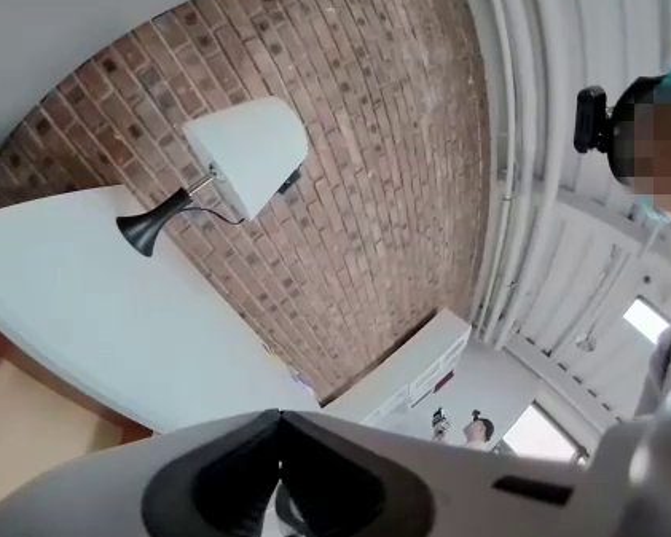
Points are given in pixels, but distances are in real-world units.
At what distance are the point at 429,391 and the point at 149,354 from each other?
2629 mm

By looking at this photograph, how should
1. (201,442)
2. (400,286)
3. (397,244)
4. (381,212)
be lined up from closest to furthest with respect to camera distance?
1. (201,442)
2. (381,212)
3. (397,244)
4. (400,286)

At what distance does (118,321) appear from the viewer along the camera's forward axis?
0.642 ft

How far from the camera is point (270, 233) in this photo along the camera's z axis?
0.853 meters

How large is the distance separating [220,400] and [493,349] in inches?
135.74

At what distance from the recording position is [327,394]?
5.690 feet

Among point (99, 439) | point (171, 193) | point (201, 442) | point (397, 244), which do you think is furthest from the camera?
point (397, 244)

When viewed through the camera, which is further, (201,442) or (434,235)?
(434,235)

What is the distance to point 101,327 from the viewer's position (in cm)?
16.2

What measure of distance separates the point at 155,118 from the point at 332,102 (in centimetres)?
57.6

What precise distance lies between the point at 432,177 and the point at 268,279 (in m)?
1.011

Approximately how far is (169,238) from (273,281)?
0.439 m

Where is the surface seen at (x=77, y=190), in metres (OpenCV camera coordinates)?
(-0.681, -0.240, 0.411)

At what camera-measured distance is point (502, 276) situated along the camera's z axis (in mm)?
2125

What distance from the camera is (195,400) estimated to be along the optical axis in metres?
0.247

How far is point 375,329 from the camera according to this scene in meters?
1.622

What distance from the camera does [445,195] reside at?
141.1 centimetres

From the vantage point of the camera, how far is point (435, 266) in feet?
5.635

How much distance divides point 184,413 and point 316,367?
1324 mm

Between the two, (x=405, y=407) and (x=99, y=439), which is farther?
(x=405, y=407)

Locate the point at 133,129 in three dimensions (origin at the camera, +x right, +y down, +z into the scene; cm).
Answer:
(-51.4, -39.5, 45.7)

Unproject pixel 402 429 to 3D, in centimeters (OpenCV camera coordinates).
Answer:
(83.6, 179.0, 243.3)
